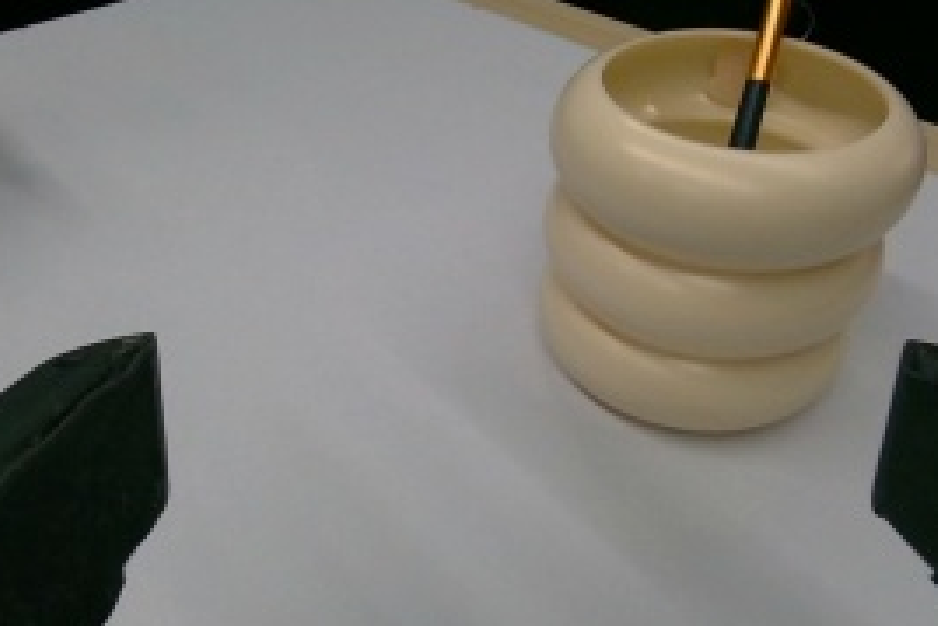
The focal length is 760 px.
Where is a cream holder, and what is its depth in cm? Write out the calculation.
Position in the image: (715, 243)
Endpoints: (546, 217), (881, 243)
Size in the image = √((881 − 546)² + (243 − 217)²) = 336 px
Physical size ≈ 9.2 cm
Distance = focal length × physical size ÷ size in the image = 760 × 9.2 ÷ 336 = 20.8 cm
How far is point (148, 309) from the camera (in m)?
0.30
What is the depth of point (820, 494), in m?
0.23
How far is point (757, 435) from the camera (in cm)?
24.4
